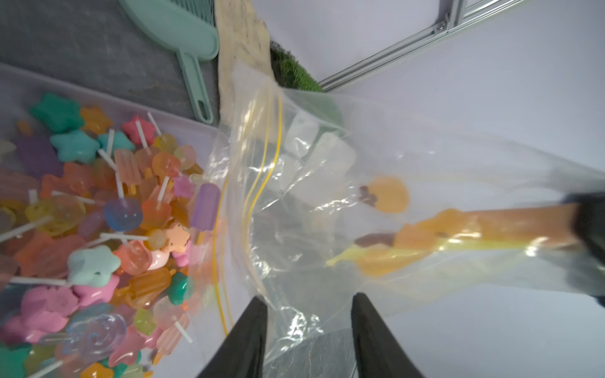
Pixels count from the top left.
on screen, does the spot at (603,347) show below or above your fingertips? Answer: below
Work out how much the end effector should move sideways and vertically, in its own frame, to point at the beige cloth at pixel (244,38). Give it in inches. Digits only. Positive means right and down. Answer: -3.9, -5.3
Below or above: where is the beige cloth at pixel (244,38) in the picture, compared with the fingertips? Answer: above
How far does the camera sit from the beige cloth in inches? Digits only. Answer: 13.8
